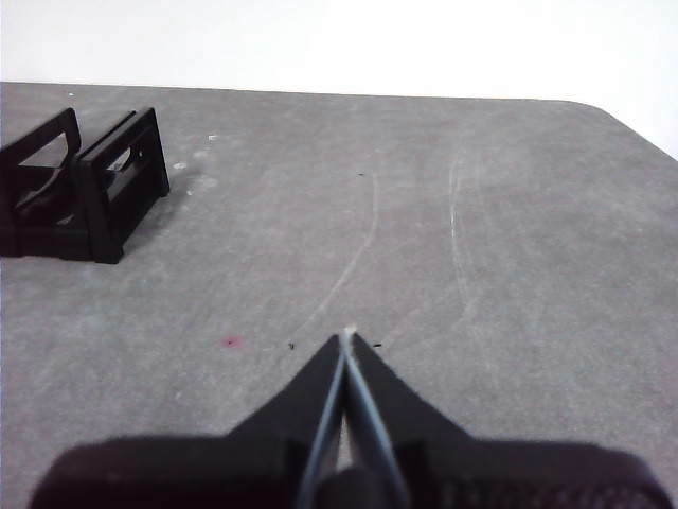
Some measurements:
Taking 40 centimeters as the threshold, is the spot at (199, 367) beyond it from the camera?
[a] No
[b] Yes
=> a
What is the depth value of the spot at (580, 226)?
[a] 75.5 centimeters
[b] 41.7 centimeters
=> b
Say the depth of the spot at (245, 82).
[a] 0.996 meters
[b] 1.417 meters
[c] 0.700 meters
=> c
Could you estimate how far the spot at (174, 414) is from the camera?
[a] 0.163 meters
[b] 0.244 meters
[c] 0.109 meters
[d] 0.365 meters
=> b
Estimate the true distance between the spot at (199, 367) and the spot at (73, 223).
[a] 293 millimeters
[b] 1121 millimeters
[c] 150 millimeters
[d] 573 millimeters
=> c
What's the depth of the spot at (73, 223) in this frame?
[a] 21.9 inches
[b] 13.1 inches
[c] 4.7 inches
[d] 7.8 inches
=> b
